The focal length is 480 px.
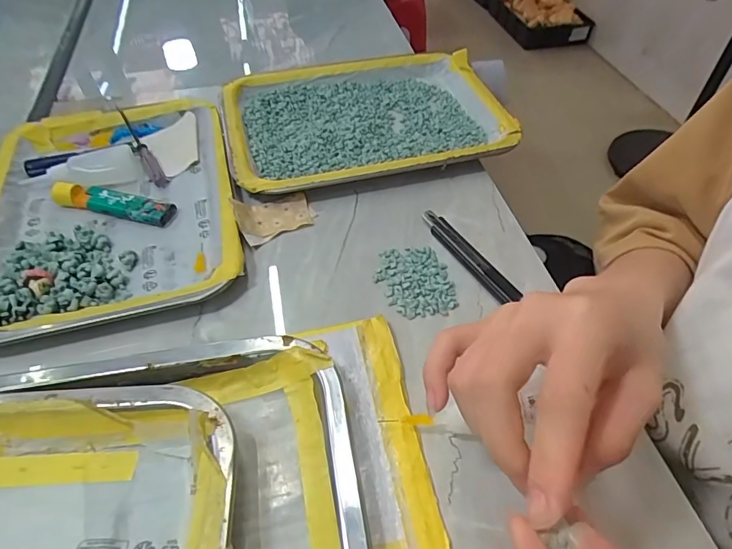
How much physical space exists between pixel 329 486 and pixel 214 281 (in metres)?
0.162

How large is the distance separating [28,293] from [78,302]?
0.035m

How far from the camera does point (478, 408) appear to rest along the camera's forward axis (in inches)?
7.49

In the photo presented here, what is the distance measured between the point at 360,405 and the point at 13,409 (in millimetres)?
184

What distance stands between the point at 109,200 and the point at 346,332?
9.57 inches

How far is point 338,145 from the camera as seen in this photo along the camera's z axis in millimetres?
449

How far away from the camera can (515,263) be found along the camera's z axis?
0.358 metres

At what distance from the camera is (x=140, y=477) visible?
24.3 cm

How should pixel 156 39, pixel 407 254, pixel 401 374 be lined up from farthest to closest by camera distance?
pixel 156 39
pixel 407 254
pixel 401 374

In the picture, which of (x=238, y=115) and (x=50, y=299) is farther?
(x=238, y=115)

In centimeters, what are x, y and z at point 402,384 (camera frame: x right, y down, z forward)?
(2.2, 6.7, 29.2)

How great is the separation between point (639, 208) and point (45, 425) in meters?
0.414

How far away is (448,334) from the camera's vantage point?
0.227 metres

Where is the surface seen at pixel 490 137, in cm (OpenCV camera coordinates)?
(12.2, -13.3, 46.8)

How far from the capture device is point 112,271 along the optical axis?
35.0cm

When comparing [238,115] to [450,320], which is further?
[238,115]

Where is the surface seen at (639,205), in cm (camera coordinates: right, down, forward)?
(21.0, -5.3, 36.7)

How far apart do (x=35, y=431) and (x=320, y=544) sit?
0.523ft

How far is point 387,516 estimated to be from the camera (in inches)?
9.62

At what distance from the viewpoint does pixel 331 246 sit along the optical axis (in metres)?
0.379

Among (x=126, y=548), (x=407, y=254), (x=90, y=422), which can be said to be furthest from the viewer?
(x=407, y=254)

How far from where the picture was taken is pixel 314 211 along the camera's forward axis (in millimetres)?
405

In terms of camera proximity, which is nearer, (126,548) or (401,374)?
(126,548)
